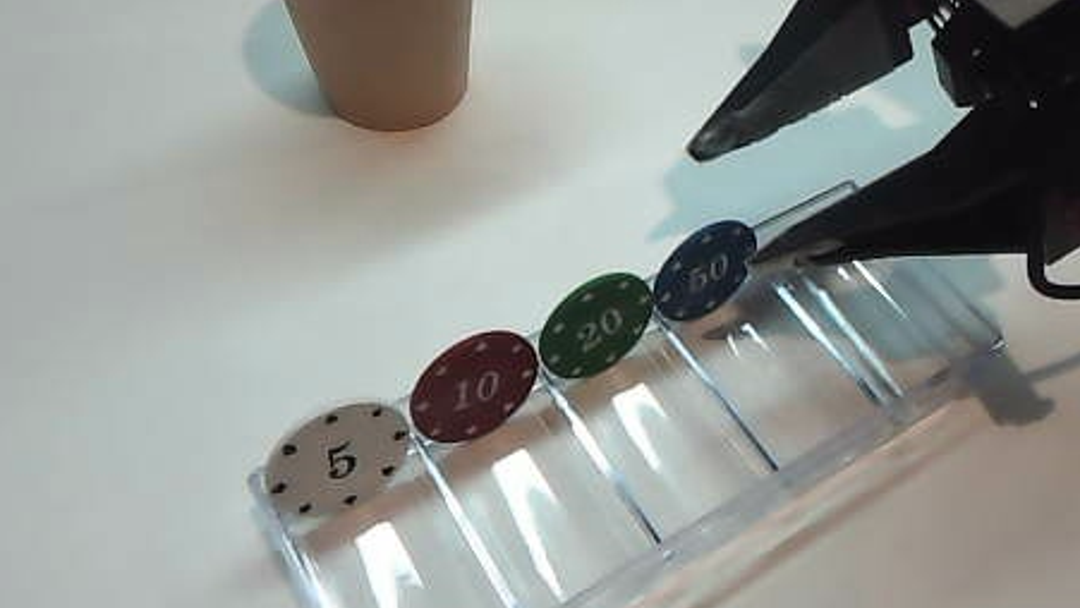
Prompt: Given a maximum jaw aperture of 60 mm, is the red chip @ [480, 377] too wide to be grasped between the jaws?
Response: No.

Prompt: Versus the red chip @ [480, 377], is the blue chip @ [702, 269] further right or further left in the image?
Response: Right.

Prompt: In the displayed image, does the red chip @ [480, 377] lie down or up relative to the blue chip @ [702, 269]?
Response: Down.

